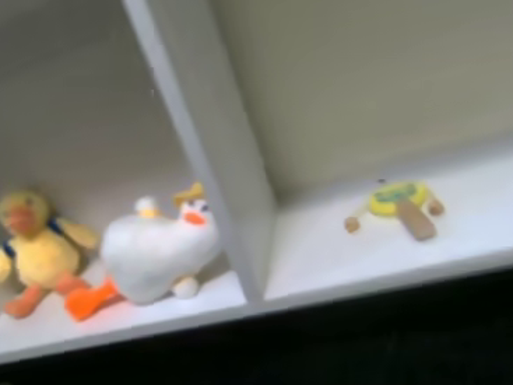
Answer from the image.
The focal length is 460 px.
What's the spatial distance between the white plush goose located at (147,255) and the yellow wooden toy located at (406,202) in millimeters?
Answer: 220 mm
